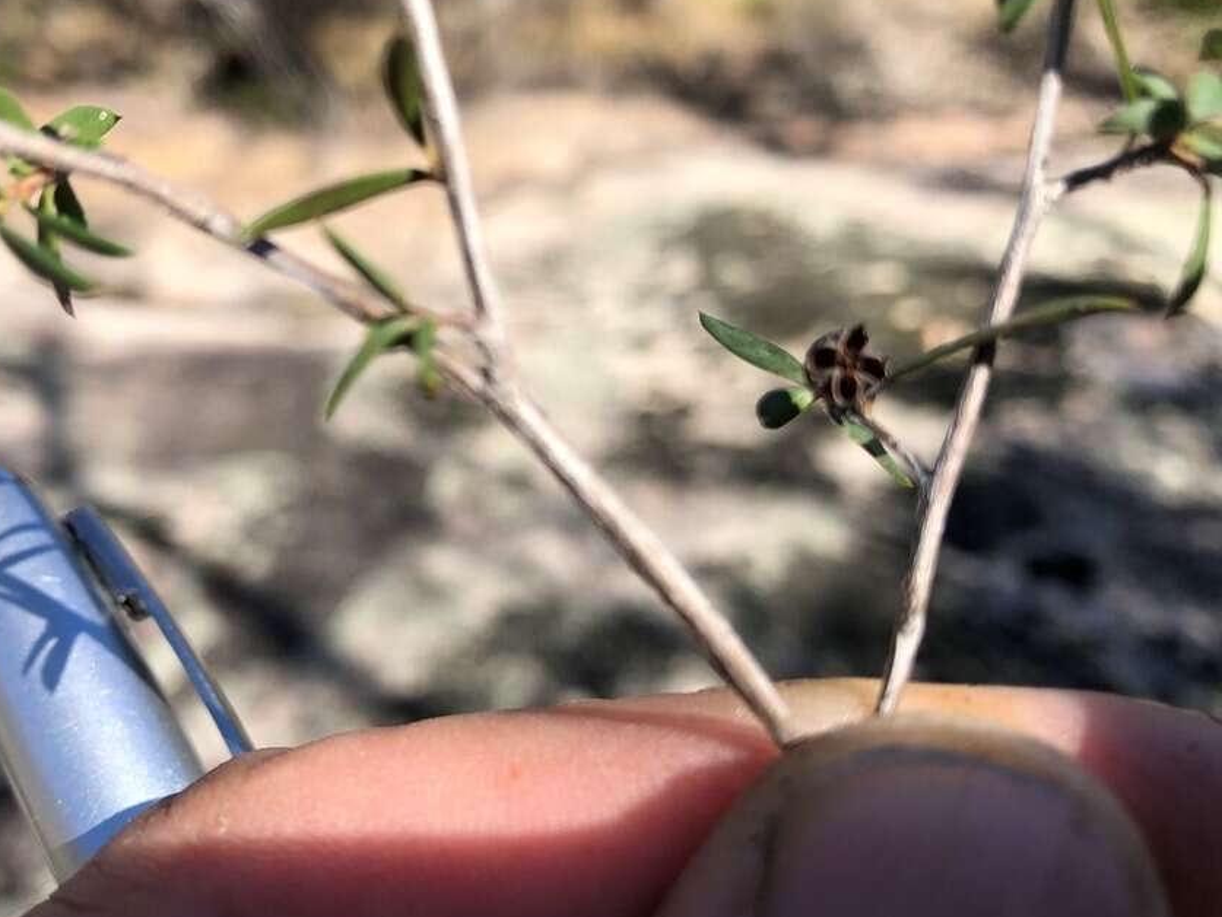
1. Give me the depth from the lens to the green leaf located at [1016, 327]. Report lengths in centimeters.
It's about 9 centimeters away.
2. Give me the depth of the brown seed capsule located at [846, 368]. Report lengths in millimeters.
Around 101 millimeters.
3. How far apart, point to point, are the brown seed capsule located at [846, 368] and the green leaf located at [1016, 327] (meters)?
approx 0.01 meters
